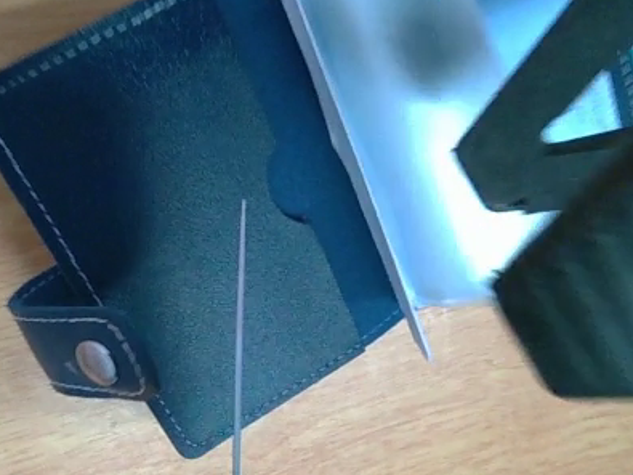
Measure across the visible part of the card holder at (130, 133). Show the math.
True span: about 10.2 cm
Edges: (142, 0), (232, 405)
Apparent span = sqrt((232 - 142)^2 + (405 - 0)^2) = 415 px
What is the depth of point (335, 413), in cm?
18.8
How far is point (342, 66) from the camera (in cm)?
14.3
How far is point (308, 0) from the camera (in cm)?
13.7
